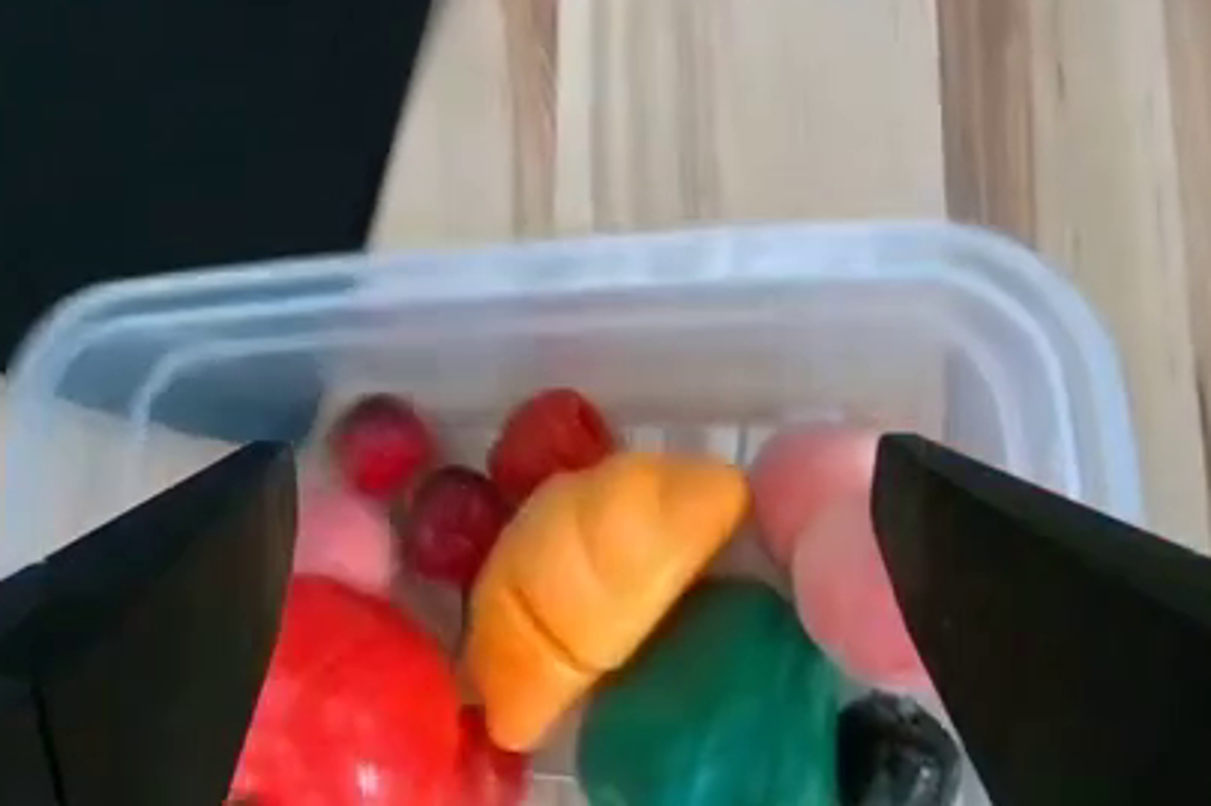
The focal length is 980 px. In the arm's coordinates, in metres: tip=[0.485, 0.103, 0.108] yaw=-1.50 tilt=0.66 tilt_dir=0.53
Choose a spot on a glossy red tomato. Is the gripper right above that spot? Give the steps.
Glossy red tomato: pixel (349, 756)
Where the gripper would land: (689, 499)
Error right in the image ≈ -0.058 m
Error up in the image ≈ -0.044 m
Image right, in the arm's axes = (cos(yaw), sin(yaw)) = (cos(-1.50), sin(-1.50)) = (0.071, -0.997)
Image up, in the arm's axes = (-sin(yaw), cos(yaw)) = (0.997, 0.071)
Move = error right · image right + error up · image up = -0.058 · (0.071, -0.997) + (-0.044) · (0.997, 0.071) = (-0.048, 0.055) m
New position = tip + move = (0.485, 0.103) + (-0.048, 0.055) = (0.437, 0.158) m
Distance to move = √((-0.048)² + 0.055²) = 0.073 m
Lined up (within 0.02 m)? 0.073 ≥ 0.02, so no
